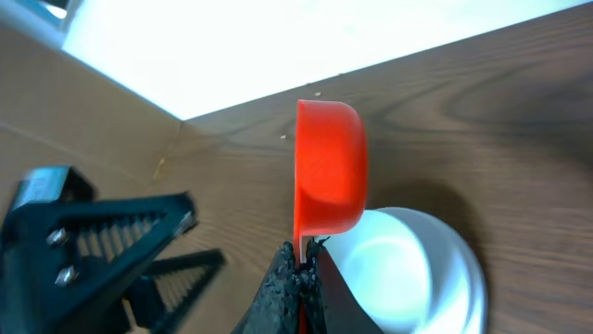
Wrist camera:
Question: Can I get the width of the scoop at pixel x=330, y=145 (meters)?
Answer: Close to 0.022 m.

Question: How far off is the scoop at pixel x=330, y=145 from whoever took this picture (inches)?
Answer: 3.4 in or so.

